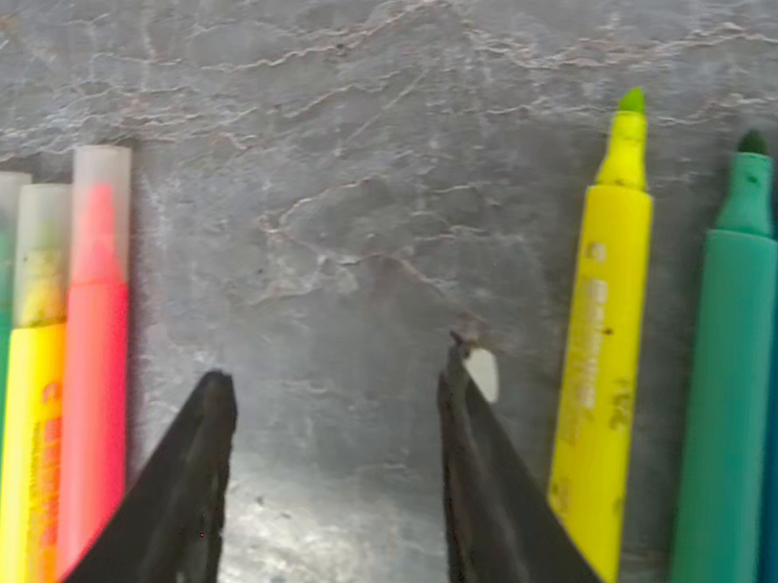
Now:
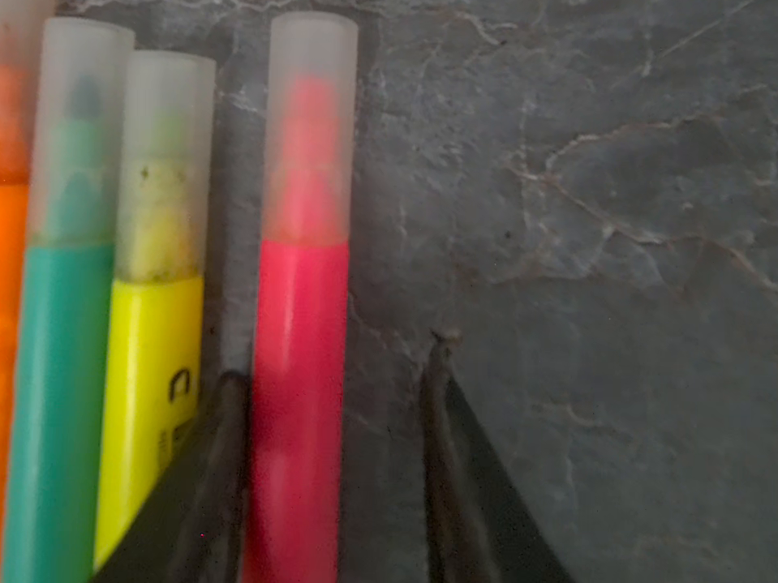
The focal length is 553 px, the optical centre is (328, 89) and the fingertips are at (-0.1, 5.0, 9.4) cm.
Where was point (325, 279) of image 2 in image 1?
[108, 310]
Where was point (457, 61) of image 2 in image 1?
[222, 163]
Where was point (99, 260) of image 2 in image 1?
[5, 319]
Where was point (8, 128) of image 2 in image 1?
out of view
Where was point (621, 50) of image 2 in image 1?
[321, 142]
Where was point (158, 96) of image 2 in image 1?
[37, 212]
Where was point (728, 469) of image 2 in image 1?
[411, 411]
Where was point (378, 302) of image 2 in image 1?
[181, 328]
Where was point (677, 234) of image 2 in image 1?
[365, 255]
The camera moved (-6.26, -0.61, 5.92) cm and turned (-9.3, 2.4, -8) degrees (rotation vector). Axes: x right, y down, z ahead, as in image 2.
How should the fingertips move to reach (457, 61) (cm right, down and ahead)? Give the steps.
Same point in image 1: (222, 163)
Lens distortion: small
With the camera's turn undone = (222, 163) rotated by (9.3, -2.4, 8) degrees = (195, 56)
Parallax in x = 195 - 457 = -262 px
Pixels from centre = 195 - 328 = -133 px
Depth = (focal length · move right - pixels from centre · move ahead) / parallax = (553 · (-6.26) - (-133) · 5.92) / (-262) = (-3461.78 - (-787.36)) / (-262) = -2674.42 / (-262) = 10.2 cm
Right of the camera = (x - centre x) · depth / focal length = (457 - 328) · 10.2 / 553 = 2.4 cm
Down from the camera = (y - centre y) · depth / focal length = (61 - 89) · 10.2 / 553 = -0.5 cm
From the fingertips = (right, down, depth) - fingertips = (2.4, -0.5, 10.2) - (-0.1, 5.0, 9.4) = (2.5, -5.5, 0.8) cm
If I closed now, would that point be between the fingertips? no
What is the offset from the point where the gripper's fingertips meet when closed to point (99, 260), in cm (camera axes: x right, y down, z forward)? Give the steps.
Same point in image 1: (5, 319)
Lens distortion: small
With the camera's turn undone = (5, 319) rotated by (9.3, -2.4, 8) degrees = (-33, 178)
Parallax in x = -33 - 99 = -132 px
Pixels from centre = -33 - 328 = -361 px
Depth = (focal length · move right - pixels from centre · move ahead) / parallax = (553 · (-6.26) - (-361) · 5.92) / (-132) = (-3461.78 - (-2137.12)) / (-132) = -1324.66 / (-132) = 10.0 cm
Right of the camera ≈ -4.2 cm
Down from the camera ≈ 2.9 cm
From the fingertips = (right, down, depth) - fingertips = (-4.2, 2.9, 10.0) - (-0.1, 5.0, 9.4) = (-4.1, -2.1, 0.6) cm
If I closed now, would that point be between the fingertips? no
